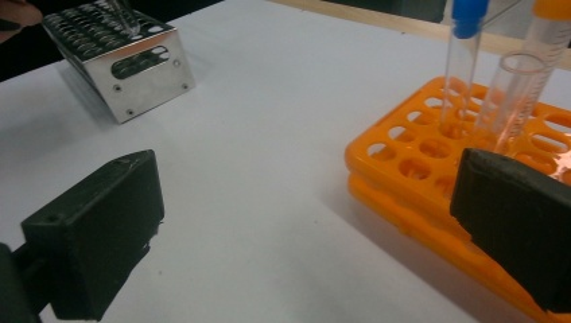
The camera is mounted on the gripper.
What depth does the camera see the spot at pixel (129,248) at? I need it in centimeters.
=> 7.0 centimeters, roughly.
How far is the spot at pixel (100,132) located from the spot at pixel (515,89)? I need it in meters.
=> Looks like 0.362 meters.
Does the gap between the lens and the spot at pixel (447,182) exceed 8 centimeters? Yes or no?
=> Yes.
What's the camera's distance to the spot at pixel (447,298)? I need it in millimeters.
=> Looks like 162 millimeters.
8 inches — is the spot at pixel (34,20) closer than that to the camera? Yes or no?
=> No.
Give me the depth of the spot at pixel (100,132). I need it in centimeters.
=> 32.3 centimeters from the camera.
